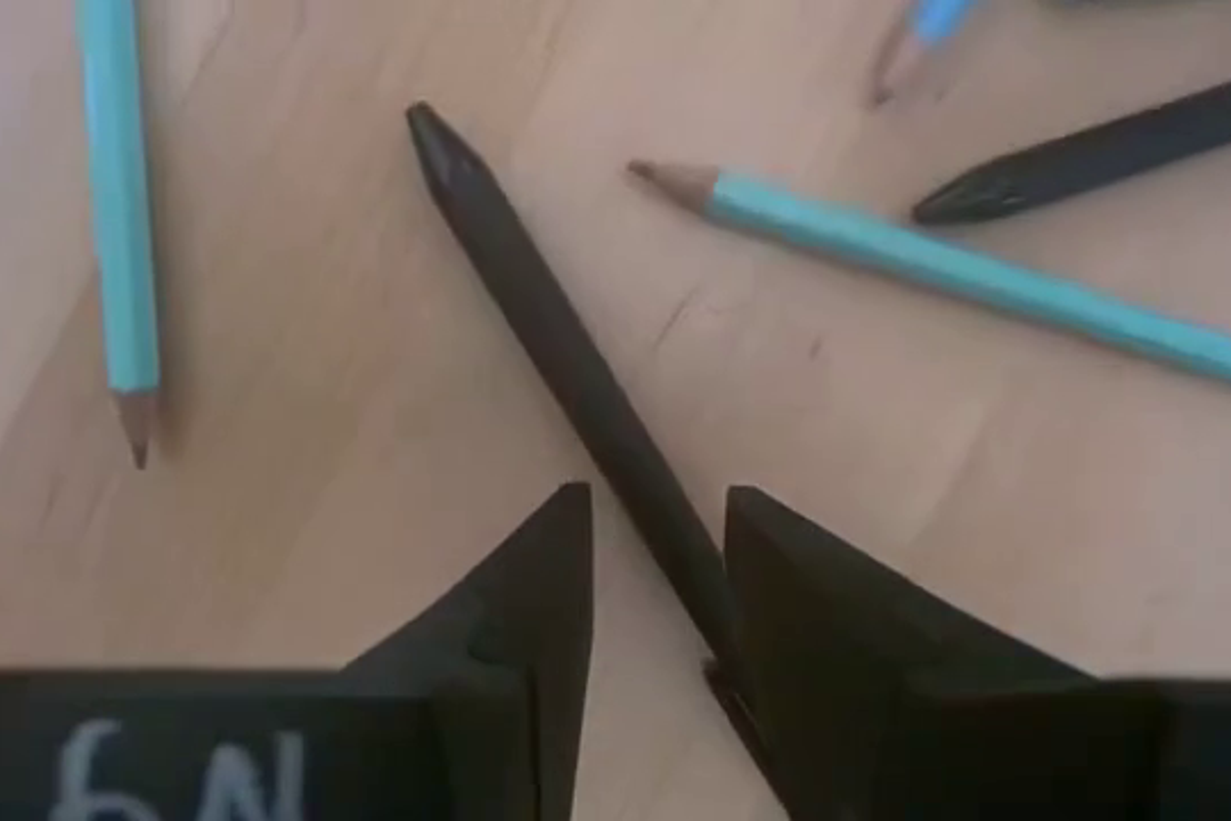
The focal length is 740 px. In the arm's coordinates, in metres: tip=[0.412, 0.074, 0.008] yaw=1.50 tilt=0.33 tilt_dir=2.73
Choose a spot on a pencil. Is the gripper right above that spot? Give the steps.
Pencil: pixel (730, 197)
Where the gripper would land: (636, 517)
Offset right in the image ≈ 0.014 m
Offset up in the image ≈ 0.050 m
Image right, in the arm's axes = (cos(yaw), sin(yaw)) = (cos(1.50), sin(1.50)) = (0.071, 0.997)
Image up, in the arm's axes = (-sin(yaw), cos(yaw)) = (-0.997, 0.071)
Move = offset right × image right + offset up × image up = 0.014 × (0.071, 0.997) + 0.050 × (-0.997, 0.071) = (-0.049, 0.018) m
Target = tip + move = (0.412, 0.074) + (-0.049, 0.018) = (0.363, 0.092) m
Distance to move = √((-0.049)² + 0.018²) = 0.052 m
Lined up (within 0.02 m)? 0.052 ≥ 0.02, so no
